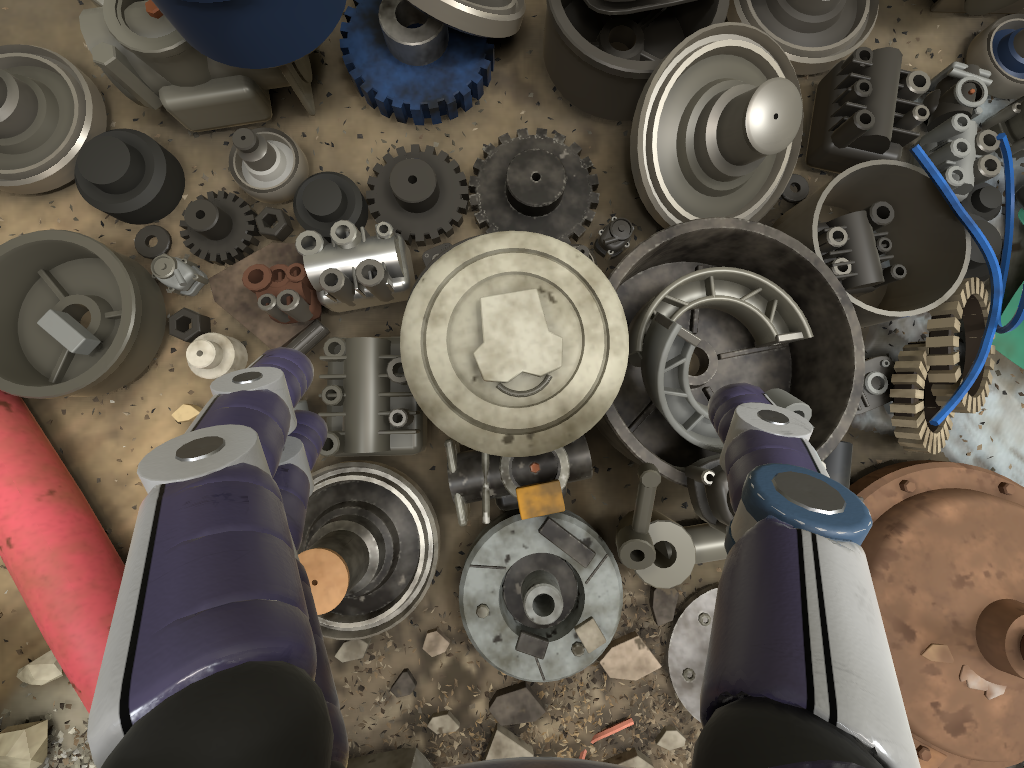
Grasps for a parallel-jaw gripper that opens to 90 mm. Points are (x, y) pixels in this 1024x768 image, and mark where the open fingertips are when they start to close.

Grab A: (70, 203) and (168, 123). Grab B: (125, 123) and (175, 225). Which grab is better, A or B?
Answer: B

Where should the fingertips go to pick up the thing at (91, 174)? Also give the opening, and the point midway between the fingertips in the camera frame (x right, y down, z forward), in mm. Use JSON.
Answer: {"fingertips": [[74, 198], [195, 158]], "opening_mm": 83, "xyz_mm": [-256, -140, 254]}

